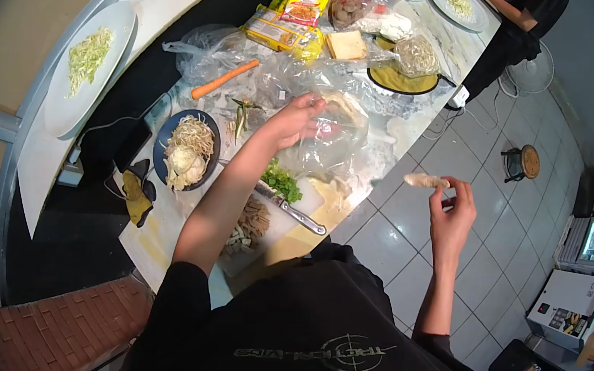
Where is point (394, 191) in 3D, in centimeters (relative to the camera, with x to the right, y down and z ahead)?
(59.4, 4.4, 136.4)

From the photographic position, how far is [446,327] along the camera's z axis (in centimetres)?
31.1

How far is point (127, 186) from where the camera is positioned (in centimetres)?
54.8

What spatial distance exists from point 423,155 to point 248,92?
121.5 cm

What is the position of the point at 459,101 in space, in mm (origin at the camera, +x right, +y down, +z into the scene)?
(581, -290, 668)

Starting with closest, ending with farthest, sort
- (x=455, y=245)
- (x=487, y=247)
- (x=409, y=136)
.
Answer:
(x=455, y=245)
(x=409, y=136)
(x=487, y=247)

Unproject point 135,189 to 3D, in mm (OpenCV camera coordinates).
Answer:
(-434, 18, 536)

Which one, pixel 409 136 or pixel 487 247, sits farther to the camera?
pixel 487 247

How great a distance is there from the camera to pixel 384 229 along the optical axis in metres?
1.356

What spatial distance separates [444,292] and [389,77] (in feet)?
1.660

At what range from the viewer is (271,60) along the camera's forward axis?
1.820 ft

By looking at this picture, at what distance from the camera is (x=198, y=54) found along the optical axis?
0.480 m

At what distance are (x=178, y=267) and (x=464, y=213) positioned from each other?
428 millimetres

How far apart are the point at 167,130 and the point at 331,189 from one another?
431 millimetres

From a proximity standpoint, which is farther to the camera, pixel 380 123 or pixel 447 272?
pixel 380 123

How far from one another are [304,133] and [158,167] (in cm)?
37.9

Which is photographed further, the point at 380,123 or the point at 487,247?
the point at 487,247

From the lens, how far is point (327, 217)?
0.528 meters

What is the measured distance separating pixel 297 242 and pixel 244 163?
0.257 m

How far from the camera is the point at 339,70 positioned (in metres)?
0.548

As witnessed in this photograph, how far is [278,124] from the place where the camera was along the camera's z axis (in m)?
0.356

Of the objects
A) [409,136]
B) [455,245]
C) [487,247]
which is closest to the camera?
[455,245]

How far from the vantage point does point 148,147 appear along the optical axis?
22.91 inches
